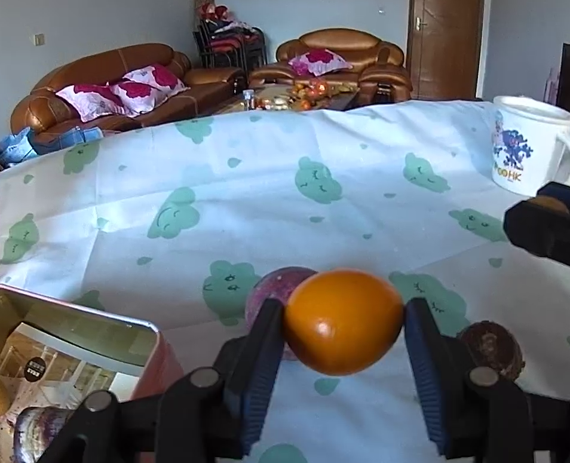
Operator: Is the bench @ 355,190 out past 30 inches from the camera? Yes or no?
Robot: no
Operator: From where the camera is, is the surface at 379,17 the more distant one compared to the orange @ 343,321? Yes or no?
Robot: yes
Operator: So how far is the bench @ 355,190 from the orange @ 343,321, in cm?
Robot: ~27.6 centimeters
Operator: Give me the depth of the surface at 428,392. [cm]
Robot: The surface at 428,392 sits about 8.0 centimeters away.
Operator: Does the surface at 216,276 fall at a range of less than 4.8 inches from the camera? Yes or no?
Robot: no
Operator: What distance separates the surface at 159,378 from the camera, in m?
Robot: 0.142 meters or so.
